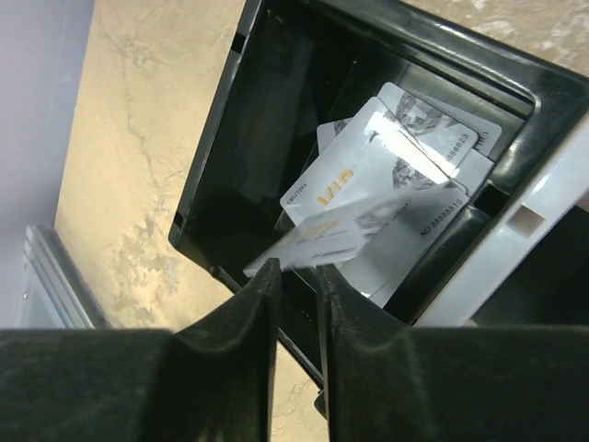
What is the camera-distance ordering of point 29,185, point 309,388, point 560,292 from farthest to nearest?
1. point 29,185
2. point 309,388
3. point 560,292

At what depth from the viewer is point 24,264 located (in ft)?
1.848

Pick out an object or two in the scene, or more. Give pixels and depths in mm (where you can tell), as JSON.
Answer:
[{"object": "black tray", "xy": [216, 147], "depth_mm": 166}, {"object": "blurred card", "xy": [340, 230]}]

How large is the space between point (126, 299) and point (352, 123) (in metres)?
0.332

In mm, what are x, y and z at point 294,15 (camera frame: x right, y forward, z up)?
(-2, 144, 85)

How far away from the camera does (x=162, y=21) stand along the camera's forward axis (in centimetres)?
29.4

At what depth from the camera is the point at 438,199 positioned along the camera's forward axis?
172 mm

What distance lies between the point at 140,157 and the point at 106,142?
0.066m

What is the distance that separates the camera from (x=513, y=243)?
0.315ft

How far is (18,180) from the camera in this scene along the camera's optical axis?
0.464 metres

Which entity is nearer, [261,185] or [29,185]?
[261,185]

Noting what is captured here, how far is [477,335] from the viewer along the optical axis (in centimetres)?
3.4

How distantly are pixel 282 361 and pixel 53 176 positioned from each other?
1.394ft

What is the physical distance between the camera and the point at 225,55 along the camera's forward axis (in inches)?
10.15

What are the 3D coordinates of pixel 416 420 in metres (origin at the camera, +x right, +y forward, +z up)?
(0.013, 0.040, -0.022)

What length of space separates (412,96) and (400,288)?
0.339ft

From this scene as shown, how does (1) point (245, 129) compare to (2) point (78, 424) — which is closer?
(2) point (78, 424)

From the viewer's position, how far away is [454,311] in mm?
109
